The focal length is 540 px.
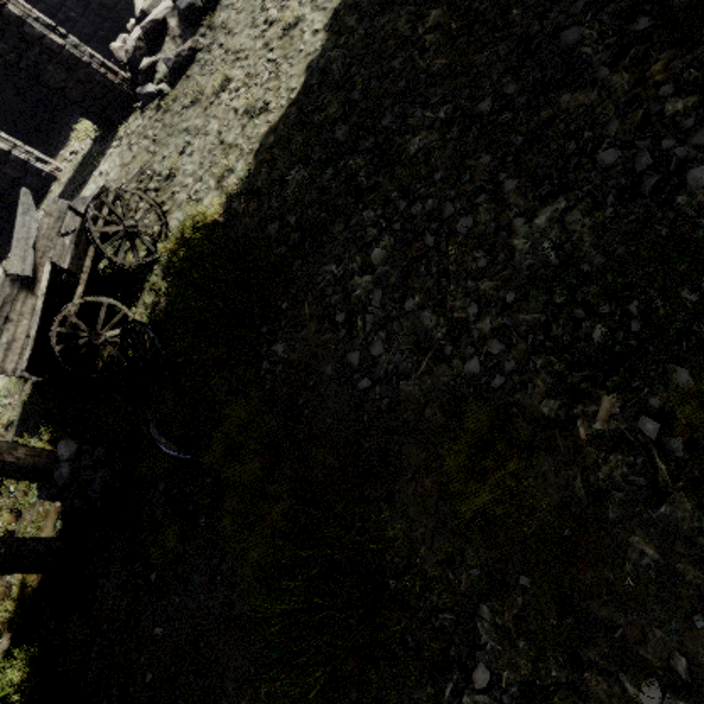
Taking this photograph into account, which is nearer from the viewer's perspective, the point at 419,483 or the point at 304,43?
the point at 419,483

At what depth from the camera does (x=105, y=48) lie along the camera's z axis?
1371 cm

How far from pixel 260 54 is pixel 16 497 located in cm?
821

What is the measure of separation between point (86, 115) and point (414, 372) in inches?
421

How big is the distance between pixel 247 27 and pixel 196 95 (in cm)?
158

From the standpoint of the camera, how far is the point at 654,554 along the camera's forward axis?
130 inches

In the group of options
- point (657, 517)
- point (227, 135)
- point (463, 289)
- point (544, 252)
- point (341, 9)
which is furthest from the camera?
point (227, 135)

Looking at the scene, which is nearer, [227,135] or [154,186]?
[227,135]

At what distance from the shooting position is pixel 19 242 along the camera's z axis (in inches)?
358

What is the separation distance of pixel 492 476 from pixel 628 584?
109 centimetres

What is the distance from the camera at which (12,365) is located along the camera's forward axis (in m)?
9.03

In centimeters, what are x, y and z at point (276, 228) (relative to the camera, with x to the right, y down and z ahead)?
(-95, -163, 706)

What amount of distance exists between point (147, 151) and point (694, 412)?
1032 centimetres

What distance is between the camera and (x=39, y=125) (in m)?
15.1

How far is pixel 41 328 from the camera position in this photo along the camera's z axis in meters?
7.74

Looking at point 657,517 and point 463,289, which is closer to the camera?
point 657,517

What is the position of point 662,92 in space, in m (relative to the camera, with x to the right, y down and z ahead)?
(2.64, -2.19, 4.17)

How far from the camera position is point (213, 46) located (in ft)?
34.3

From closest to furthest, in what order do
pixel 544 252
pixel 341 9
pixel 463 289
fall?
pixel 544 252 → pixel 463 289 → pixel 341 9

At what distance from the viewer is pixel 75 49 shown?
425 inches

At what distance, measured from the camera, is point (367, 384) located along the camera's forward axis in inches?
207

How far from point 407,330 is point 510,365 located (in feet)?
3.92

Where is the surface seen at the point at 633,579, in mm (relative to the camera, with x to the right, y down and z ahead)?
(1768, 1401, 3334)
